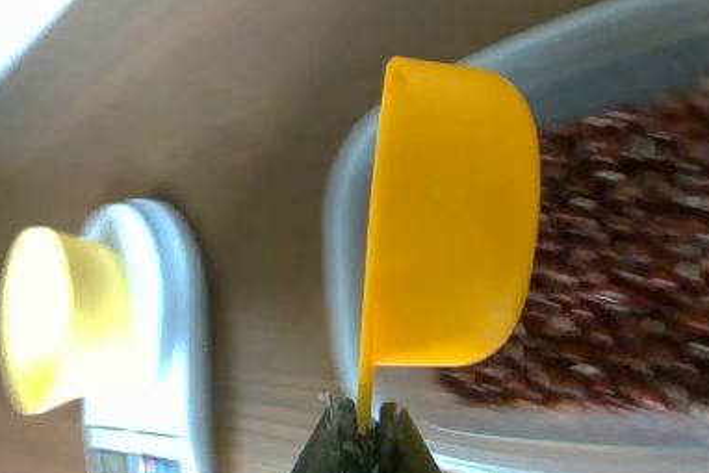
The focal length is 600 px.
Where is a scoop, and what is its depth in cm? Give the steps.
Position in the image: (457, 166)
Edge pixels: (441, 366), (464, 67)
Size in pixels = sqrt((464 - 441)^2 + (366 - 67)^2) = 300 px
True size ≈ 5.9 cm
Depth = focal length * true size / size in pixels = 600 * 5.9 / 300 = 11.8 cm
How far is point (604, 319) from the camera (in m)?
0.183
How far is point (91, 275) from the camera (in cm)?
37.1
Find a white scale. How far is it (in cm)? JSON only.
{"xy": [147, 425], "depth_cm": 40.1}
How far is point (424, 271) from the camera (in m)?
0.105
